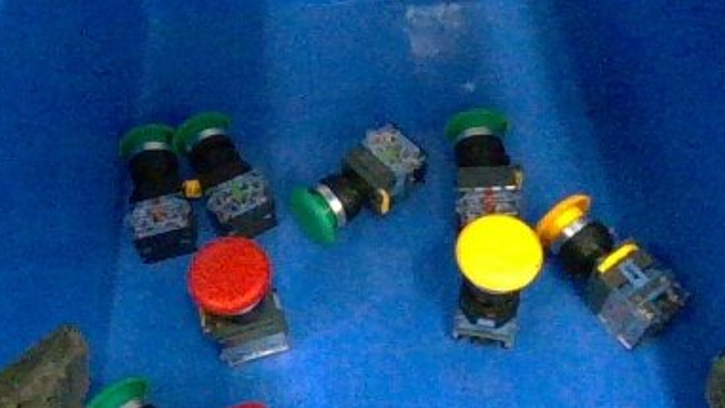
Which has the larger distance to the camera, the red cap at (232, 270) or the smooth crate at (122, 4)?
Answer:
smooth crate
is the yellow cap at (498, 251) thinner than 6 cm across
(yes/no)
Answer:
Yes.
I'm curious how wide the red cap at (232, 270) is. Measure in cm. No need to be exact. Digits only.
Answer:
4
